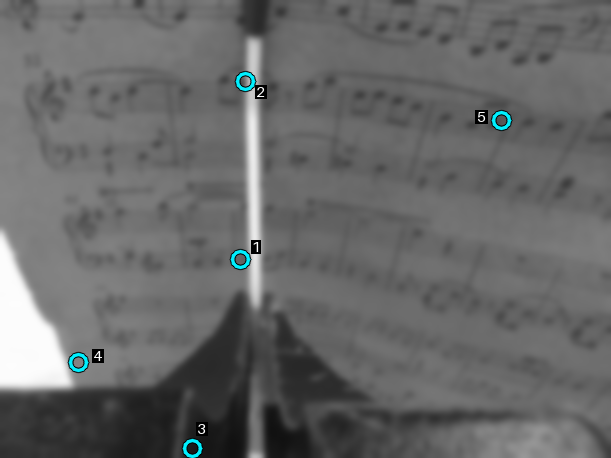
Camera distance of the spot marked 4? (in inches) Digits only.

7.1

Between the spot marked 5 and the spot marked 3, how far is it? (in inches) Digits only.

4.5

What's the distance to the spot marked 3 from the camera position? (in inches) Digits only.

1.4

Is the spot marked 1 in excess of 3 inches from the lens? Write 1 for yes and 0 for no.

1

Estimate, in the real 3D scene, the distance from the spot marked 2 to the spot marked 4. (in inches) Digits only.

5.1

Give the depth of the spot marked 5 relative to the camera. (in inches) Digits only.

4.9

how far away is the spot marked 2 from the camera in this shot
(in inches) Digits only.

4.5

